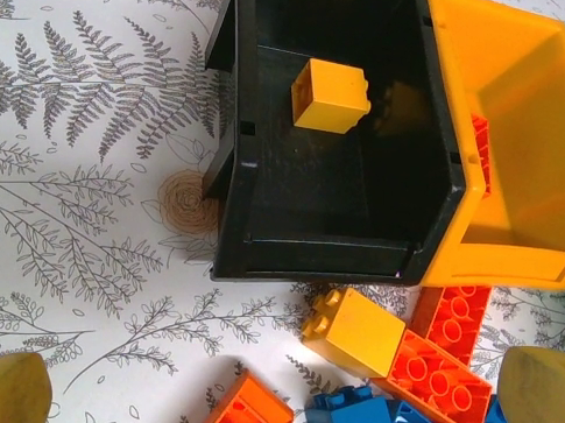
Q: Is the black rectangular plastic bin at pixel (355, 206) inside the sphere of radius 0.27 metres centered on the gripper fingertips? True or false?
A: True
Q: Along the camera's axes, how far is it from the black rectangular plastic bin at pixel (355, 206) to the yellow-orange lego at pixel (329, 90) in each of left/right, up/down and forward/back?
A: Left by 0.019 metres, up by 0.072 metres, back by 0.014 metres
